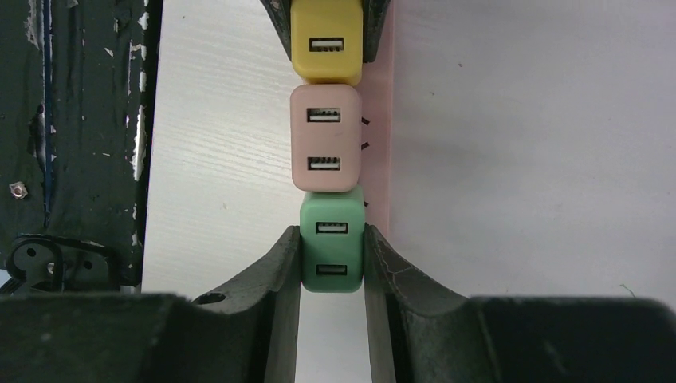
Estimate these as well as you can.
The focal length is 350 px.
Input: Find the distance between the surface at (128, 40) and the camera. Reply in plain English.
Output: I'd say 20.1 cm.
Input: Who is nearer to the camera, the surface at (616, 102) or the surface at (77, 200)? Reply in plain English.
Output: Closer: the surface at (616, 102)
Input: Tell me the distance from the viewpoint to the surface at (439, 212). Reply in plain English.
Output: About 20.6 cm from the camera.
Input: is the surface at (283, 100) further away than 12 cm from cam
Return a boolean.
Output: true
